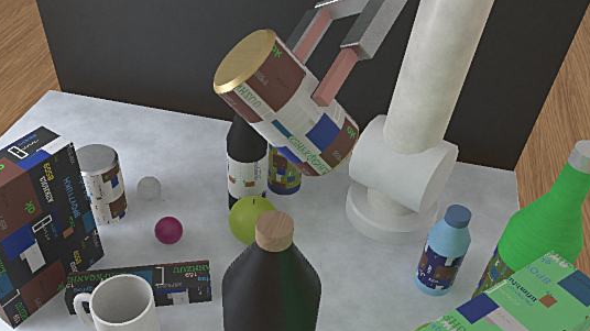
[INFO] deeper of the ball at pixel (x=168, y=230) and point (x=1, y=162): the ball at pixel (x=168, y=230)
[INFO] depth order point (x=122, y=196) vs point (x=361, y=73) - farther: point (x=361, y=73)
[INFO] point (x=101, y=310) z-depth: 621 mm
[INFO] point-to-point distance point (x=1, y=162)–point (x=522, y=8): 763 mm
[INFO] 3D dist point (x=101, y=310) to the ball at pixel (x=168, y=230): 177 mm
